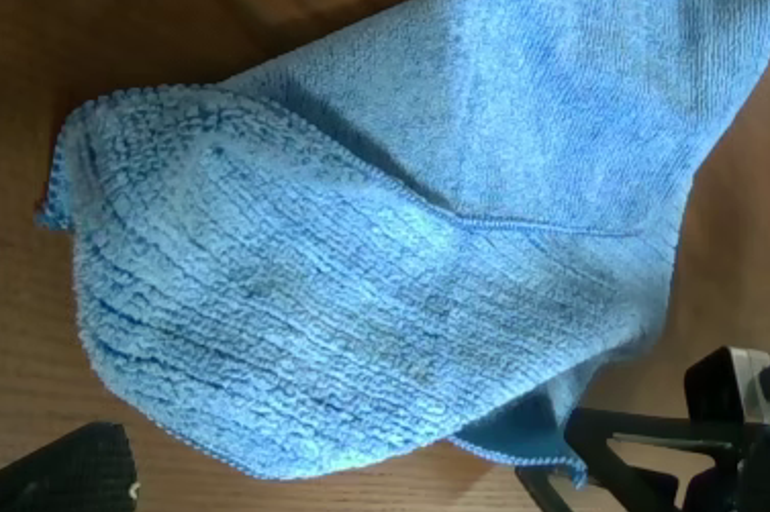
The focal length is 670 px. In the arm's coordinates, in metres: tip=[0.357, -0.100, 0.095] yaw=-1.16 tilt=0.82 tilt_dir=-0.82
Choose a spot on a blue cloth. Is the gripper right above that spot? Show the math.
Blue cloth: pixel (372, 221)
Where the gripper would land: (170, 315)
Gap right in the picture ≈ 0.066 m
Gap up in the picture ≈ 0.012 m
Picture right, in the arm's axes = (cos(yaw), sin(yaw)) = (cos(-1.16), sin(-1.16)) = (0.399, -0.917)
Picture up, in the arm's axes = (-sin(yaw), cos(yaw)) = (0.917, 0.399)
Move = gap right * picture right + gap up * picture up = 0.066 * (0.399, -0.917) + 0.012 * (0.917, 0.399) = (0.037, -0.056) m
Goal = tip + move = (0.357, -0.100) + (0.037, -0.056) = (0.394, -0.156) m
Distance to move = sqrt(0.037^2 + (-0.056)^2) = 0.067 m
Lined up (within 0.02 m)? 0.067 >= 0.02, so no
